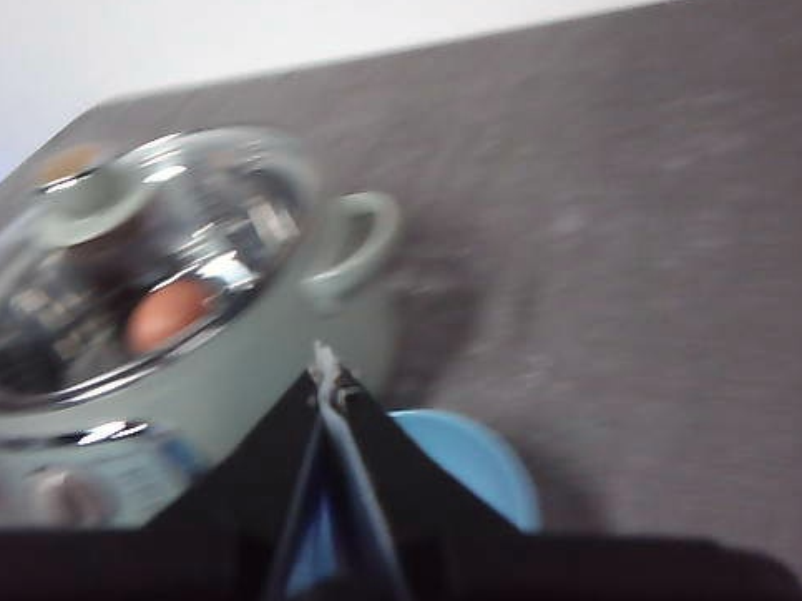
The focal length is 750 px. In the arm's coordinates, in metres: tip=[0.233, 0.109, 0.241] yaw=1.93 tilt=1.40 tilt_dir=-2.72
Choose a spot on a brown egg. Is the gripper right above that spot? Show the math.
Brown egg: pixel (168, 316)
Where the gripper would land: below the picture
Error right in the picture ≈ -0.147 m
Error up in the picture ≈ 0.258 m
Picture right, in the arm's axes = (cos(yaw), sin(yaw)) = (cos(1.93), sin(1.93)) = (-0.352, 0.936)
Picture up, in the arm's axes = (-sin(yaw), cos(yaw)) = (-0.936, -0.352)
Move = error right · picture right + error up · picture up = -0.147 · (-0.352, 0.936) + 0.258 · (-0.936, -0.352) = (-0.190, -0.228) m
Target = tip + move = (0.233, 0.109) + (-0.190, -0.228) = (0.043, -0.119) m
Length of the move = √((-0.190)² + (-0.228)²) = 0.297 m
Lined up (within 0.02 m)? 0.297 ≥ 0.02, so no
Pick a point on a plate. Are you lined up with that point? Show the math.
Plate: pixel (489, 469)
Where the gripper would land: below the picture
Error right in the picture ≈ 0.016 m
Error up in the picture ≈ 0.134 m
Picture right, in the arm's axes = (cos(yaw), sin(yaw)) = (cos(1.93), sin(1.93)) = (-0.352, 0.936)
Picture up, in the arm's axes = (-sin(yaw), cos(yaw)) = (-0.936, -0.352)
Move = error right · picture right + error up · picture up = 0.016 · (-0.352, 0.936) + 0.134 · (-0.936, -0.352) = (-0.131, -0.032) m
Target = tip + move = (0.233, 0.109) + (-0.131, -0.032) = (0.102, 0.077) m
Length of the move = √((-0.131)² + (-0.032)²) = 0.135 m
Lined up (within 0.02 m)? 0.135 ≥ 0.02, so no
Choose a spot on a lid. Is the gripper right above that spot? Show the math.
Lid: pixel (100, 284)
Where the gripper would land: below the picture
Error right in the picture ≈ -0.211 m
Error up in the picture ≈ 0.321 m
Picture right, in the arm's axes = (cos(yaw), sin(yaw)) = (cos(1.93), sin(1.93)) = (-0.352, 0.936)
Picture up, in the arm's axes = (-sin(yaw), cos(yaw)) = (-0.936, -0.352)
Move = error right · picture right + error up · picture up = -0.211 · (-0.352, 0.936) + 0.321 · (-0.936, -0.352) = (-0.226, -0.310) m
Target = tip + move = (0.233, 0.109) + (-0.226, -0.310) = (0.007, -0.201) m
Length of the move = √((-0.226)² + (-0.310)²) = 0.384 m
Lined up (within 0.02 m)? 0.384 ≥ 0.02, so no
